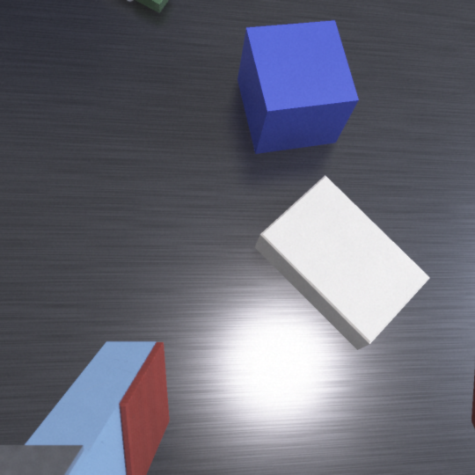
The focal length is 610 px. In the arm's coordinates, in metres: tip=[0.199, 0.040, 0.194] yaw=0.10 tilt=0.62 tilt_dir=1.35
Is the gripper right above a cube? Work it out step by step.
Cube: at (295, 85)
Going straight down, the gripper lands at: (260, 405)
Offset right in the picture ~ 0.006 m
Offset up in the picture ~ 0.129 m
Picture right, in the arm's axes = (cos(yaw), sin(yaw)) = (cos(0.10), sin(0.10)) = (0.995, 0.100)
Picture up, in the arm's axes = (-sin(yaw), cos(yaw)) = (-0.100, 0.995)
Move = offset right * picture right + offset up * picture up = 0.006 * (0.995, 0.100) + 0.129 * (-0.100, 0.995) = (-0.007, 0.129) m
New position = tip + move = (0.199, 0.040) + (-0.007, 0.129) = (0.192, 0.169) m
Distance to move = sqrt((-0.007)**2 + 0.129**2) = 0.129 m
Lined up (within 0.02 m)? 0.129 >= 0.02, so no
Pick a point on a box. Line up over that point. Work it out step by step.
Box: at (341, 262)
Going straight down, the gripper lands at: (260, 405)
Offset right in the picture ~ 0.031 m
Offset up in the picture ~ 0.058 m
Picture right, in the arm's axes = (cos(yaw), sin(yaw)) = (cos(0.10), sin(0.10)) = (0.995, 0.100)
Picture up, in the arm's axes = (-sin(yaw), cos(yaw)) = (-0.100, 0.995)
Move = offset right * picture right + offset up * picture up = 0.031 * (0.995, 0.100) + 0.058 * (-0.100, 0.995) = (0.025, 0.061) m
New position = tip + move = (0.199, 0.040) + (0.025, 0.061) = (0.224, 0.101) m
Distance to move = sqrt(0.025**2 + 0.061**2) = 0.066 m
Already lined up (within 0.02 m)? 0.066 >= 0.02, so no
